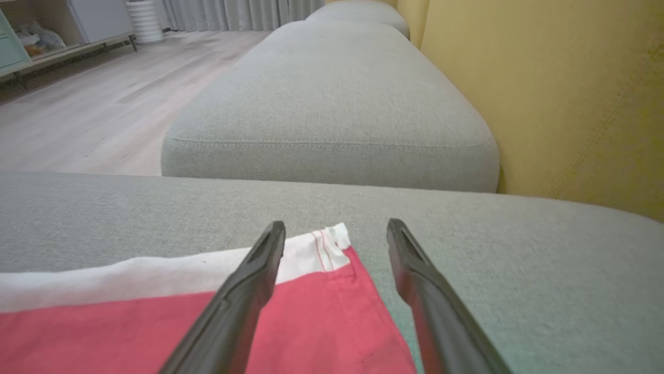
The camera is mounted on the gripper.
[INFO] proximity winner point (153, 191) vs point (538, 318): point (538, 318)
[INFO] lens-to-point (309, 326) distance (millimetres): 132
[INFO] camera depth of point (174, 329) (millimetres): 126
